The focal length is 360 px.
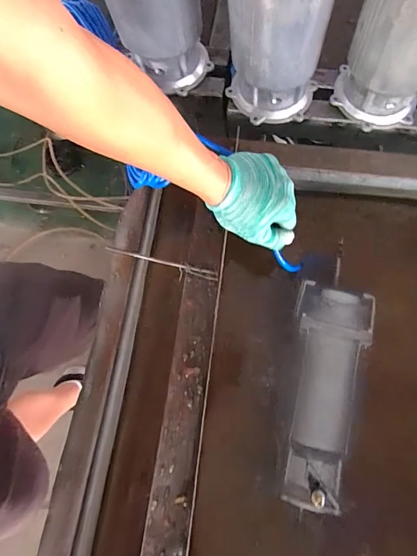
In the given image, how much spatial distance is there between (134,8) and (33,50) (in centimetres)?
28.1

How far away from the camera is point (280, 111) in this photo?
1.630ft

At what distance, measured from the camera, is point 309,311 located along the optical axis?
0.542 m

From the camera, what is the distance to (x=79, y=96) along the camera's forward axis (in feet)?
0.767

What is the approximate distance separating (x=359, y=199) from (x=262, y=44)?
318mm

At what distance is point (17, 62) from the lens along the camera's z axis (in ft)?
0.682

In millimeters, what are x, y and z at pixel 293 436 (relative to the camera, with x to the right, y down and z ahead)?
(125, 213, 531)

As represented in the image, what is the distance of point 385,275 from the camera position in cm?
62.3

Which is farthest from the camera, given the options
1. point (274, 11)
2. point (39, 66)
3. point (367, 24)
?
point (367, 24)

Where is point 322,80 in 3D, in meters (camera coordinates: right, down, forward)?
(0.187, -0.324, 0.519)

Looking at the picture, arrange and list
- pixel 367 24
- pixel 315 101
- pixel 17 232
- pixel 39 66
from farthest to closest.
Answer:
1. pixel 17 232
2. pixel 315 101
3. pixel 367 24
4. pixel 39 66

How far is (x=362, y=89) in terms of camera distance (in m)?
0.445

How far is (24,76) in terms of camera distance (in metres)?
0.217

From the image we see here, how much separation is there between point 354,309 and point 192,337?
25.4cm

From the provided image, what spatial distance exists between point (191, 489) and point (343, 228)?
0.447 m

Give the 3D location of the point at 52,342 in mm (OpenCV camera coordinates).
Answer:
(-264, 101, 685)

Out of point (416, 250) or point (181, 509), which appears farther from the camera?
point (416, 250)

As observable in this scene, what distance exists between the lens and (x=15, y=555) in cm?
134.2

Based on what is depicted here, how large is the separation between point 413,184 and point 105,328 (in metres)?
0.482

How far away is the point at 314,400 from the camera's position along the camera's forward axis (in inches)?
20.93

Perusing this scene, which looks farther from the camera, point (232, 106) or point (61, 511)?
point (232, 106)

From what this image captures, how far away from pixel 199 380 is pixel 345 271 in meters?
0.354

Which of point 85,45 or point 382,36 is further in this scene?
point 382,36
